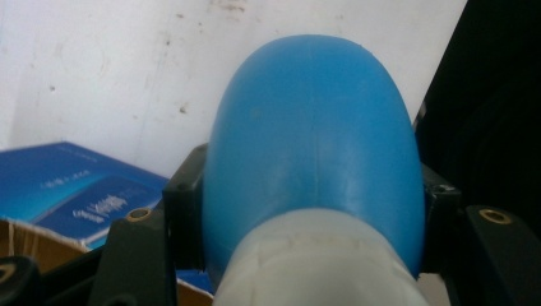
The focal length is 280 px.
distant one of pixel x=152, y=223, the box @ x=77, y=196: The box @ x=77, y=196
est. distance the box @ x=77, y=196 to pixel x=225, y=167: 0.215 m
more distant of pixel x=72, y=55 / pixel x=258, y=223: Pixel x=72, y=55
